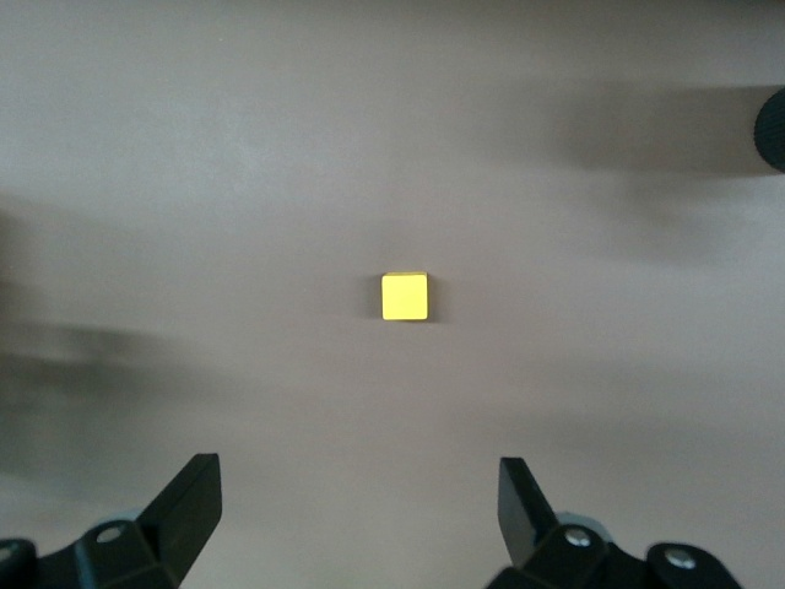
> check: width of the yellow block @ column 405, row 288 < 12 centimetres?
Yes.
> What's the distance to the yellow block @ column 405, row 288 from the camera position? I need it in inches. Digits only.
20.9
